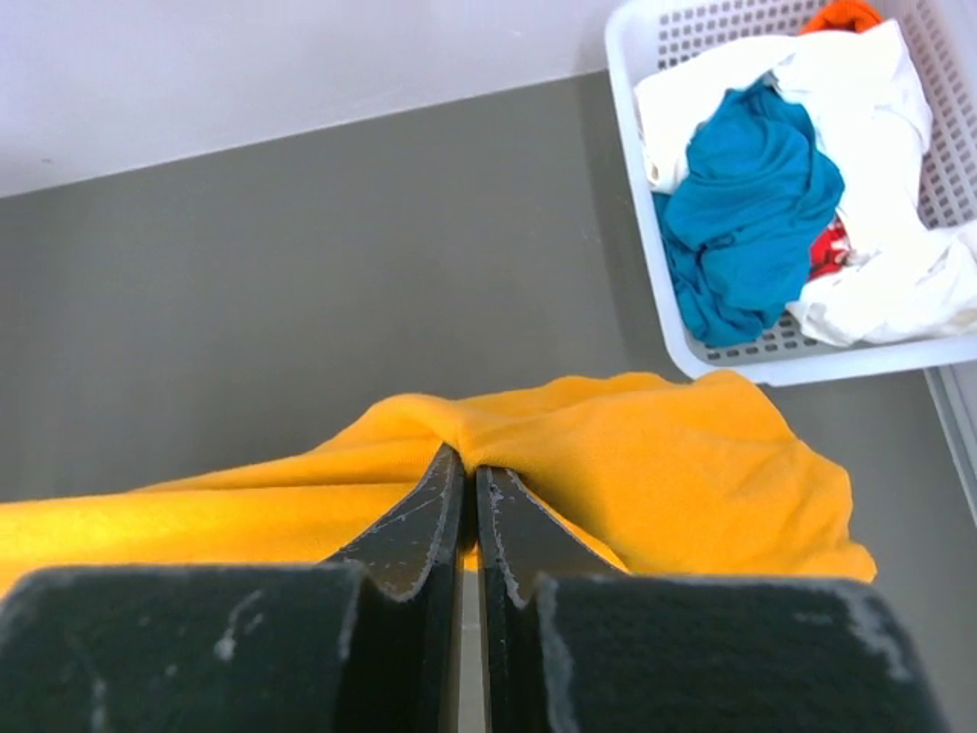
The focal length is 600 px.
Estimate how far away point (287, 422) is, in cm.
56.4
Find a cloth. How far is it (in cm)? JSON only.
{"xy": [757, 197], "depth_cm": 42.7}
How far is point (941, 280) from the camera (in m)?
0.434
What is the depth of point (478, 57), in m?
0.587
